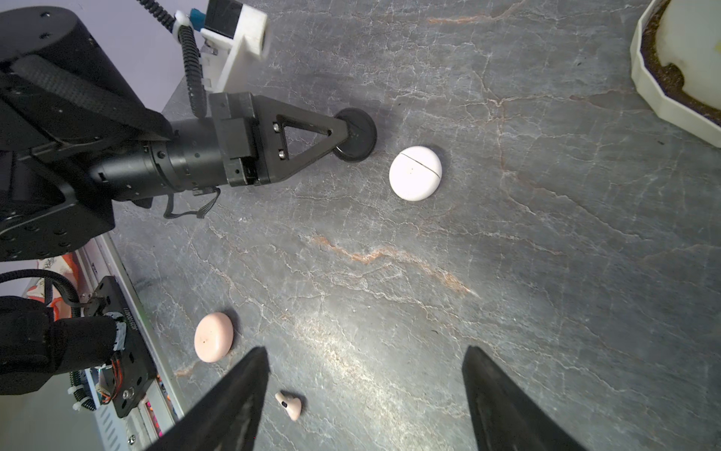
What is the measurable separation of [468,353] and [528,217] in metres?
0.158

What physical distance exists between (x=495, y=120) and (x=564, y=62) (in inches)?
2.82

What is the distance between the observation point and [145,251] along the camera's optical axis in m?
0.397

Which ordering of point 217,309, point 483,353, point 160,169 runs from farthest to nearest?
point 217,309, point 160,169, point 483,353

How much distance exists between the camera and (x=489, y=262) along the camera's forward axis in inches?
8.36

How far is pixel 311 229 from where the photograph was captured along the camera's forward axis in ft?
0.945

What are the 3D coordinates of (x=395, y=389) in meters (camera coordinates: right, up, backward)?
(0.028, -0.137, -0.218)

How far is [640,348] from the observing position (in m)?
0.167

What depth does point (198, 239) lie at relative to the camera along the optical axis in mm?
357

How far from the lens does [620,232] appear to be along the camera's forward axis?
18.4 centimetres

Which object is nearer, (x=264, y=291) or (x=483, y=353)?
(x=483, y=353)

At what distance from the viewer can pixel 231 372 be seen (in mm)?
78

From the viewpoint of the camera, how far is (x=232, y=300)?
31.0cm

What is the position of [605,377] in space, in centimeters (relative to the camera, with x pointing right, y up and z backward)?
(16.5, -10.0, -17.1)

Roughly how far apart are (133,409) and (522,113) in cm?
55.8

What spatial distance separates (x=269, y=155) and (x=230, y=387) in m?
0.161

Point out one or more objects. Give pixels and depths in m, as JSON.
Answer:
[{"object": "white case", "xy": [415, 173], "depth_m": 0.233}, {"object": "veined tabletop", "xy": [545, 274], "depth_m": 0.196}]

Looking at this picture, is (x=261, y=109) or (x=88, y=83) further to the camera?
(x=261, y=109)
